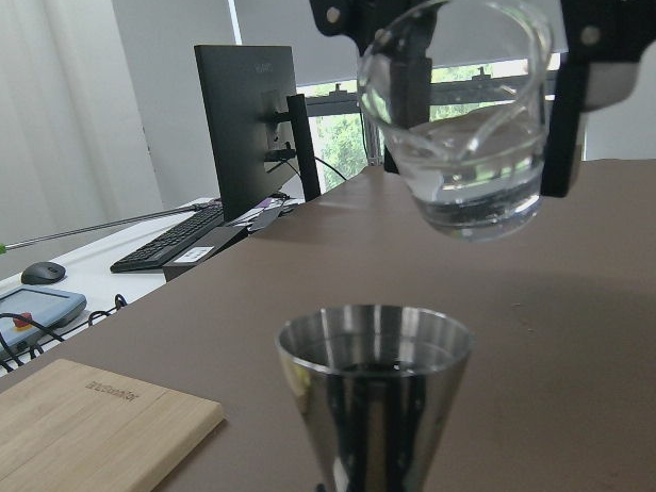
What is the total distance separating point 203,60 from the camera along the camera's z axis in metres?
0.844

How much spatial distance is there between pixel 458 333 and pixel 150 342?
0.543 meters

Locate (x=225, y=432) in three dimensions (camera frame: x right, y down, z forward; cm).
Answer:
(-8.8, 16.0, 42.4)

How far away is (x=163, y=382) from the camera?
0.510 meters

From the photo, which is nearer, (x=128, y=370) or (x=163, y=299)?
(x=128, y=370)

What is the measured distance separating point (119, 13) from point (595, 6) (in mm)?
2401

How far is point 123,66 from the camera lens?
216.6 cm

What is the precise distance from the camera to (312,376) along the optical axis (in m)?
0.100

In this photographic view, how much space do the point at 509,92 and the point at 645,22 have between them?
0.110 feet

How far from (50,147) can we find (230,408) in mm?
2390

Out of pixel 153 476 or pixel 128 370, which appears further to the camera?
pixel 128 370

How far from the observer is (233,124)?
3.088 feet

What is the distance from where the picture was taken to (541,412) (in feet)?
1.295

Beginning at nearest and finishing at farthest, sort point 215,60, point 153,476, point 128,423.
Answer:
point 153,476, point 128,423, point 215,60

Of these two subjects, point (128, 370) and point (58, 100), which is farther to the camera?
point (58, 100)

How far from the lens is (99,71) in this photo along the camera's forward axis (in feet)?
7.302

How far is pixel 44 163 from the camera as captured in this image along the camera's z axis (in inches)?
96.93

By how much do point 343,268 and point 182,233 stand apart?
684 mm

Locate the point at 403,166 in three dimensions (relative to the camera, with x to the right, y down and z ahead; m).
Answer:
(0.021, -0.022, 0.138)

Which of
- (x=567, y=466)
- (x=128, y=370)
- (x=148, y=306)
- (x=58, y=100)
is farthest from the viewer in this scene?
(x=58, y=100)

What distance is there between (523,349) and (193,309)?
0.415m

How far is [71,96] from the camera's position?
7.682 feet

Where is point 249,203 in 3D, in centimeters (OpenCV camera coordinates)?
(-15.9, -8.5, 100.5)
